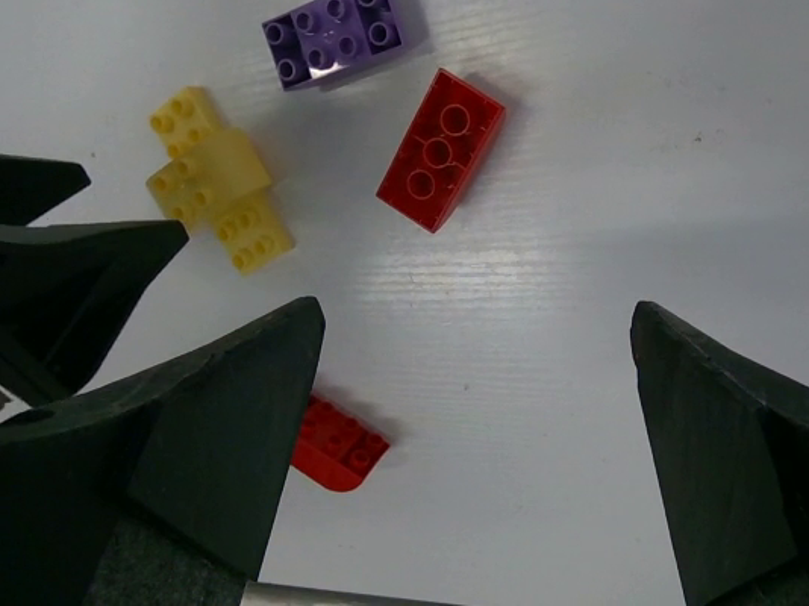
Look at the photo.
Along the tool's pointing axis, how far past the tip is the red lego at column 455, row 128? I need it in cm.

approximately 11.7 cm

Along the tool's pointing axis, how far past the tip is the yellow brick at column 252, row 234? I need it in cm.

approximately 11.0 cm

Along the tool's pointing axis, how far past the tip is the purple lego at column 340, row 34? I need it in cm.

approximately 14.9 cm

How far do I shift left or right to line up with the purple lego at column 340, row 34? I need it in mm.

left: 63 mm

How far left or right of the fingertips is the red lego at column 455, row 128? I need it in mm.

left: 13 mm

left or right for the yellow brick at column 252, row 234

left

